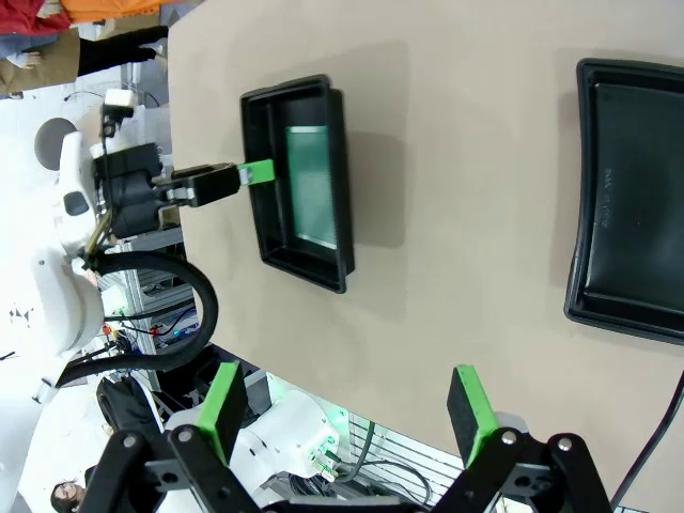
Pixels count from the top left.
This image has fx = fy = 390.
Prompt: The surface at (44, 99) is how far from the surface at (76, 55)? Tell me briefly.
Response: The distance separating the surface at (76, 55) and the surface at (44, 99) is roughly 92.8 centimetres.

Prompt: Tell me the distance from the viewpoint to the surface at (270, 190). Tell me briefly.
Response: The distance between the lens and the surface at (270, 190) is 40.9 centimetres.

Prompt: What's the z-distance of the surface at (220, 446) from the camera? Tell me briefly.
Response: The camera is separated from the surface at (220, 446) by 9.8 centimetres.

